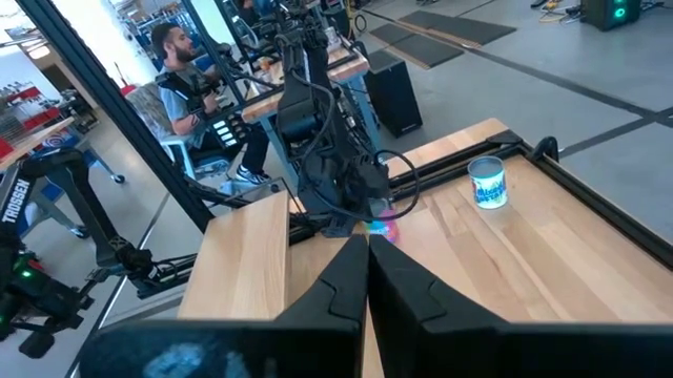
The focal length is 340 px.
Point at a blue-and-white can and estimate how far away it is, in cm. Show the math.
Pixel: (485, 167)
Edge pixels: (483, 157), (492, 208)
Span in the image = √((492 - 483)² + (208 - 157)²) = 52 px
True span ≈ 10.2 cm
Depth = focal length · true span / span in the image = 340 · 10.2 / 52 = 66.7 cm
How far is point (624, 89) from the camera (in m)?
2.20
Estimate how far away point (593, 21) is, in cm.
308.1
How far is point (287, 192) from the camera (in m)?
0.75
